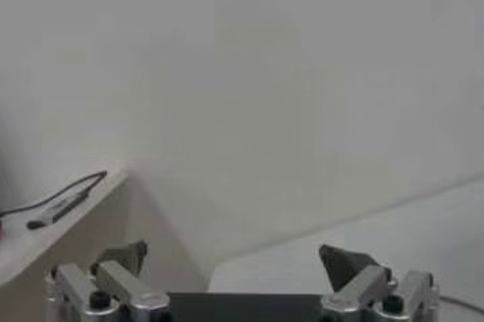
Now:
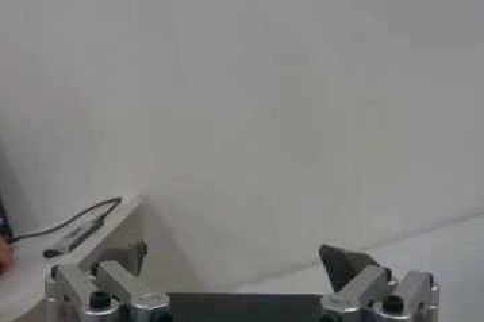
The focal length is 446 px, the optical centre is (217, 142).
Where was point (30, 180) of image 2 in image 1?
[14, 155]
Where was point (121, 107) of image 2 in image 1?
[104, 79]
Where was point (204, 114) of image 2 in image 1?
[189, 85]
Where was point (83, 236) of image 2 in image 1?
[67, 207]
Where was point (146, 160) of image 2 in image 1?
[131, 133]
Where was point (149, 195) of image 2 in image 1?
[134, 169]
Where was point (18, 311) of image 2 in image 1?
[1, 281]
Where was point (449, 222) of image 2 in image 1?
[433, 190]
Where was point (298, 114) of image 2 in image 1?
[283, 84]
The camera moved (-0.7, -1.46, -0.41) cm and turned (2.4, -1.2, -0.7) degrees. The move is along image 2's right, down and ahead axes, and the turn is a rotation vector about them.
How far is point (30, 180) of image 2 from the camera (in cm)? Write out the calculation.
Match in image 1: (14, 155)
Lens distortion: small
Without the rotation = (14, 155) rotated by (-2.4, 1.2, 0.7) degrees = (25, 171)
Disparity in y = 171 - 180 = -9 px, too small to triangulate
Depth by eye ~ 75.8 cm
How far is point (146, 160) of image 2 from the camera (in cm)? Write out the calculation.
Match in image 1: (131, 133)
Lens distortion: small
Without the rotation = (131, 133) rotated by (-2.4, 1.2, 0.7) degrees = (141, 151)
Disparity in y = 151 - 160 = -9 px, too small to triangulate
Depth by eye ~ 71.4 cm
